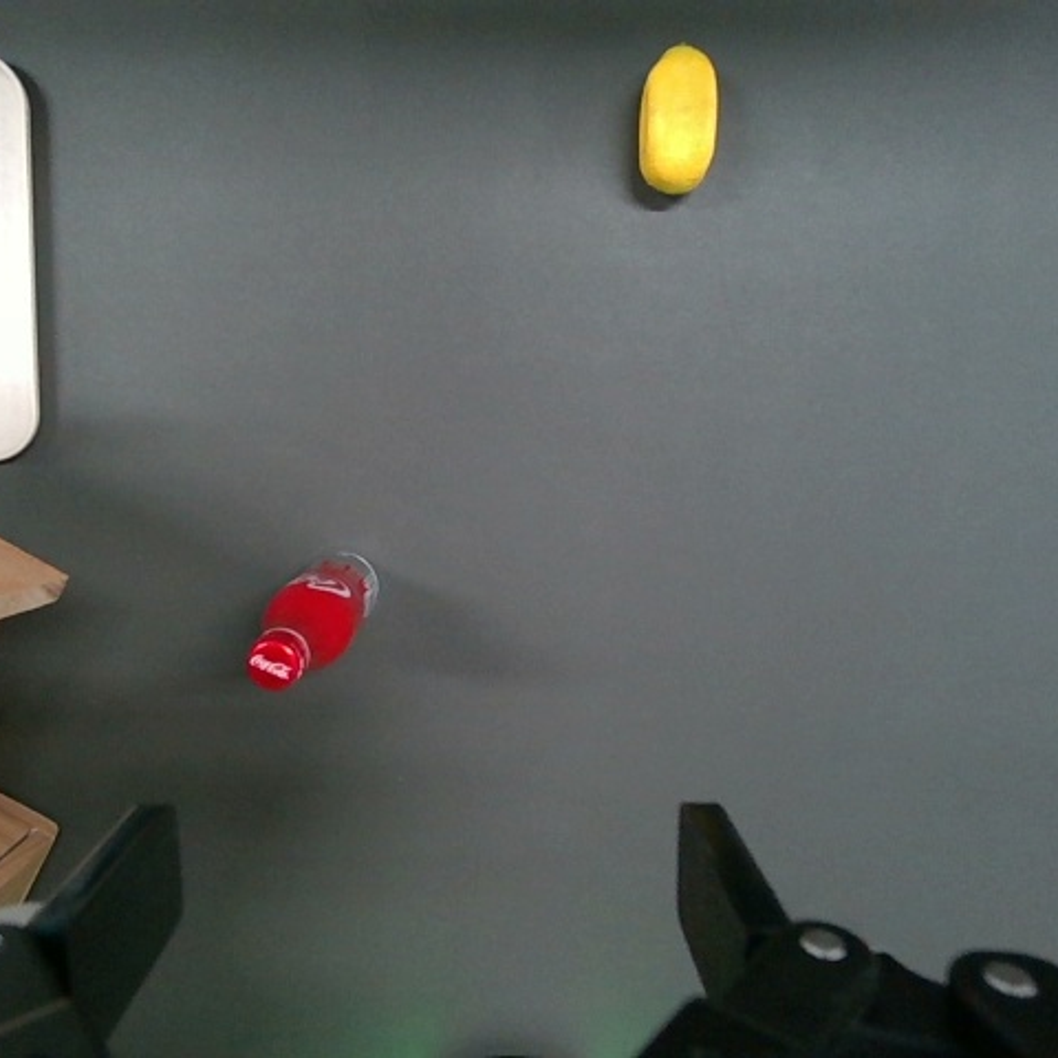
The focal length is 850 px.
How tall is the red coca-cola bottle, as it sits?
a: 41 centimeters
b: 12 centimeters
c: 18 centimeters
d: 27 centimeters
c
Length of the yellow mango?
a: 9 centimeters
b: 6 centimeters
a
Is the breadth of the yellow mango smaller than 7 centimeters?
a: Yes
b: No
a
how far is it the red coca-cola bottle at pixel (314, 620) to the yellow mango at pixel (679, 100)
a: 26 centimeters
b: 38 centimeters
b
